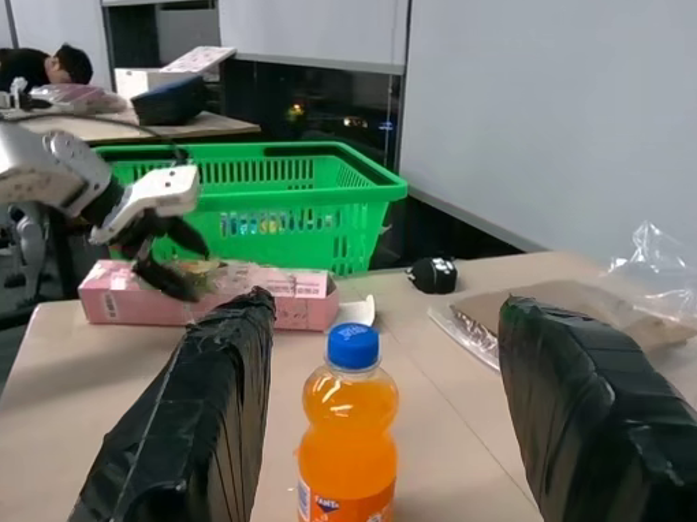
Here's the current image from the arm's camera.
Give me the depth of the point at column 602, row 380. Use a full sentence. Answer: The point at column 602, row 380 sits 2.7 inches from the camera.
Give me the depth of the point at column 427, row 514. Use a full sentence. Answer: The point at column 427, row 514 sits 14.1 inches from the camera.
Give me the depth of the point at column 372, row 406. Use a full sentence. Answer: The point at column 372, row 406 sits 11.4 inches from the camera.
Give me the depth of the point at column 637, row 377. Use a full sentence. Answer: The point at column 637, row 377 sits 2.7 inches from the camera.
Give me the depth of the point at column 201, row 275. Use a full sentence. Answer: The point at column 201, row 275 sits 22.0 inches from the camera.
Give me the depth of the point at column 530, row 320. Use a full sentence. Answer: The point at column 530, row 320 sits 3.5 inches from the camera.
